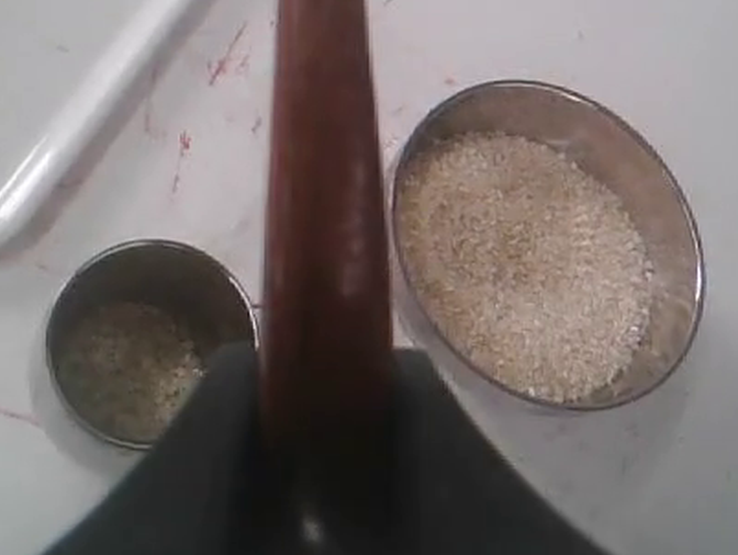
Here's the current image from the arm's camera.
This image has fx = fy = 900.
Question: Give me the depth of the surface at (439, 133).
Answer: 15.1 in from the camera.

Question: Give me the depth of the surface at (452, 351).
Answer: 13.3 in from the camera.

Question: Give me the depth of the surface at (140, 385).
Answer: 13.8 in from the camera.

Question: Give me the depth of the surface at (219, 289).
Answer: 12.4 in from the camera.

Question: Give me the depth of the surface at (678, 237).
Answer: 15.3 in from the camera.

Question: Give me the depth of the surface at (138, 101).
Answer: 15.5 in from the camera.

